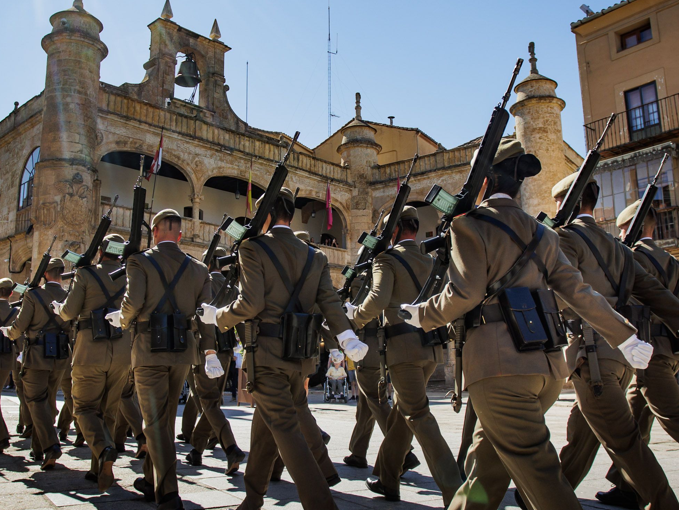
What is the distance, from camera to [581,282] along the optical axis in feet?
8.22

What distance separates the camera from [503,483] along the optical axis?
2.54 metres

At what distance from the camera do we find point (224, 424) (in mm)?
5640

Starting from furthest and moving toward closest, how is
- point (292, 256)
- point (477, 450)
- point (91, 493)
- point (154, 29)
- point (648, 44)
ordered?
point (154, 29)
point (648, 44)
point (91, 493)
point (292, 256)
point (477, 450)

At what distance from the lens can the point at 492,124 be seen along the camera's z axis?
3.15 meters

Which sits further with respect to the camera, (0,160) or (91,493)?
(0,160)

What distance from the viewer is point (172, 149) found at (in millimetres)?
22233

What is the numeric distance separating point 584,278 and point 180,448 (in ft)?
17.8

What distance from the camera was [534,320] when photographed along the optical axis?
239cm

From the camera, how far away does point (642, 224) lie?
4586 mm

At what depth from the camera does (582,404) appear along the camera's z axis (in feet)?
9.70

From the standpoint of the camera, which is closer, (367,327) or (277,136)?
(367,327)

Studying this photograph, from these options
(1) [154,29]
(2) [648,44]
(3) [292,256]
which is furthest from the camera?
(1) [154,29]

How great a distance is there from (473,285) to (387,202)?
22736 millimetres

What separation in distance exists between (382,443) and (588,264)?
196cm

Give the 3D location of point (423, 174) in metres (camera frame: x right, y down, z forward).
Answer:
(3.37, -3.17, 24.83)

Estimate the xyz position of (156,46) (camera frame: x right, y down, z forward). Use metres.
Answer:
(-6.56, -7.56, 24.32)

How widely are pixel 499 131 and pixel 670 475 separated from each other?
3271mm

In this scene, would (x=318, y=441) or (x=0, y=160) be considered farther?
(x=0, y=160)

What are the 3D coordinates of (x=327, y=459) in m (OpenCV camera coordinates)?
(-0.07, 1.30, 3.98)

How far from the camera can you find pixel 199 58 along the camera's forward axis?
83.9 feet

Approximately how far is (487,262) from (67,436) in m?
7.68

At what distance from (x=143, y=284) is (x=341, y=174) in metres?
22.0
